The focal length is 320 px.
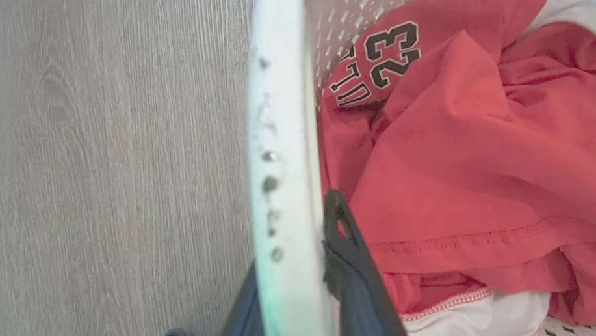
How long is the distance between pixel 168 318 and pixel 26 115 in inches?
10.84

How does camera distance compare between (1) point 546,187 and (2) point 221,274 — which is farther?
(2) point 221,274

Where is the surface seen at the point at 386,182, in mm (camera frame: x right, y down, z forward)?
(41, 7, 145)

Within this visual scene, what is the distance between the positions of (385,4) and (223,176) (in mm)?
271

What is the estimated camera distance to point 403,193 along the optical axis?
0.144m

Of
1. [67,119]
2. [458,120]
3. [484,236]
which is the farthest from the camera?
[67,119]

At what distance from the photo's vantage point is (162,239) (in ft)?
1.216

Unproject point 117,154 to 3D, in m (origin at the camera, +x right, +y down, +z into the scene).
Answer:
(-0.201, -0.015, 0.366)

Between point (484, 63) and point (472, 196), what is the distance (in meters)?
0.060

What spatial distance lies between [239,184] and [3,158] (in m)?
0.259

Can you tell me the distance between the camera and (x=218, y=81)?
0.371 metres

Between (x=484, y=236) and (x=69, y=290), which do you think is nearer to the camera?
(x=484, y=236)

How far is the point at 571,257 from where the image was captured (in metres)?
0.152

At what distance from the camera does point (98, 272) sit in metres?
0.369

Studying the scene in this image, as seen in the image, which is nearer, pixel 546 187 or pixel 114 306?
pixel 546 187

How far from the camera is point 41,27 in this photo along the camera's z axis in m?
0.359

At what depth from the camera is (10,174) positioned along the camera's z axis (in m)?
0.362

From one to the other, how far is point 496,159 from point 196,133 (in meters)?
0.315

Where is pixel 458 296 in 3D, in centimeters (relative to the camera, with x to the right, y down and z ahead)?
(8.1, 6.5, 15.6)

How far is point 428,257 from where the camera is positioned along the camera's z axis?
14.7cm

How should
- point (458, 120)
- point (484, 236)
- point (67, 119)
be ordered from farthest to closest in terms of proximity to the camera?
point (67, 119) → point (484, 236) → point (458, 120)

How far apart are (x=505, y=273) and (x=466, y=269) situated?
0.023 metres

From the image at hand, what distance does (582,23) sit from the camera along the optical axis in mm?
156
